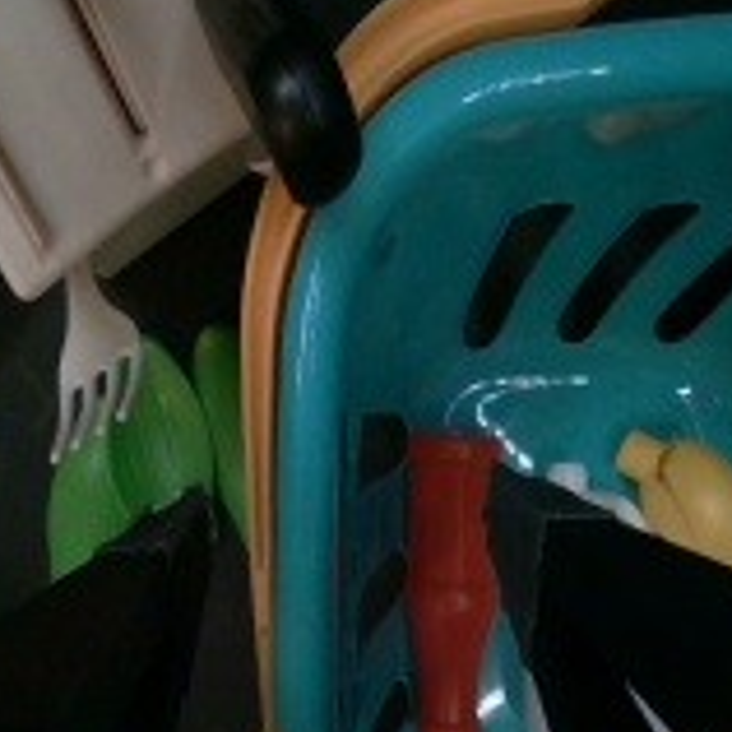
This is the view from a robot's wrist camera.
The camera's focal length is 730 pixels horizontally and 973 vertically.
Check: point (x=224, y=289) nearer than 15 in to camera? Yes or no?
yes

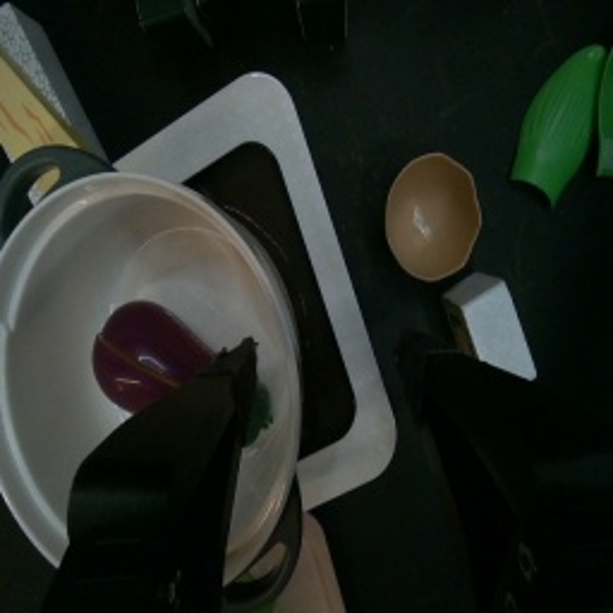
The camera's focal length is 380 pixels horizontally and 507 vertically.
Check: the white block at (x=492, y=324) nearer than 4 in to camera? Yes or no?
no

